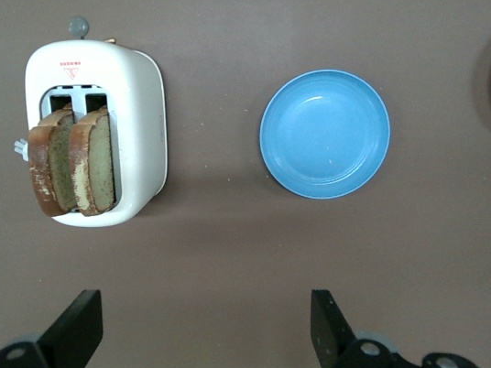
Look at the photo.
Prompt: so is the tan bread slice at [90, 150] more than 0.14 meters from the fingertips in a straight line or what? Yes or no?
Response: Yes

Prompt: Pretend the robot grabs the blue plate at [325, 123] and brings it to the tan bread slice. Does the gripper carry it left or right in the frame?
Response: Left

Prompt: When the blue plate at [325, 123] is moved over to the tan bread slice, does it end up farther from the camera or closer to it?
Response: Closer

